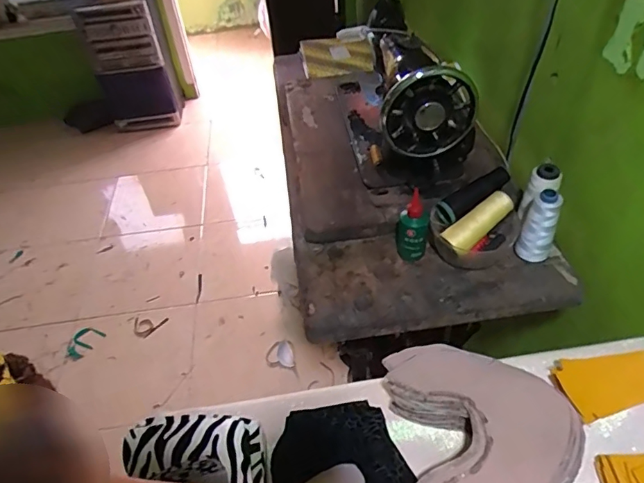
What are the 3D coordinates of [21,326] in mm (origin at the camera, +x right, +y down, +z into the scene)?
(-982, 278, 1593)

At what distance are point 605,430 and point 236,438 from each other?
1.301 ft

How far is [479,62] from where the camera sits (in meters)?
0.988

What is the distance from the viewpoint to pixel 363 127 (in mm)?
931

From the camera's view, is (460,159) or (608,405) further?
(460,159)

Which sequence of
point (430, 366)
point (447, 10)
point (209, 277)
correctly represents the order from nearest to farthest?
point (430, 366) < point (447, 10) < point (209, 277)

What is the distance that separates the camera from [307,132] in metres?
0.947

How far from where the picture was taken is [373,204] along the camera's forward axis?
0.784 meters

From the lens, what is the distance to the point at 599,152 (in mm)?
654

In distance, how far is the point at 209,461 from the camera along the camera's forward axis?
488 mm

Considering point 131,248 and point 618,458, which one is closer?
point 618,458

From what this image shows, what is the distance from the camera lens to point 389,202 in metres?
0.786

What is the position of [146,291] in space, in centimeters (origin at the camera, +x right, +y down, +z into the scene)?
(-60.4, 17.0, 167.0)

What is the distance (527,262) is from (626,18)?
1.072 feet

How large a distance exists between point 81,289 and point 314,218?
4.239 feet

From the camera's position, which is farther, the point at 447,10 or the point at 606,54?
the point at 447,10

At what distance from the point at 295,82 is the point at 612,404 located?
844 mm

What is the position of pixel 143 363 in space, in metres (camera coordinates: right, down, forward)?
(-0.540, 0.370, 1.470)

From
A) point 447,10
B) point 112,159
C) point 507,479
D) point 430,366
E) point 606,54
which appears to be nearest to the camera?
point 507,479

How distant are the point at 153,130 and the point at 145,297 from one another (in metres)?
1.013

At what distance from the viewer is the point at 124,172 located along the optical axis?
2176mm

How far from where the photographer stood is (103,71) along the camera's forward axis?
224.2 centimetres

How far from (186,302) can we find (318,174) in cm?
93.0
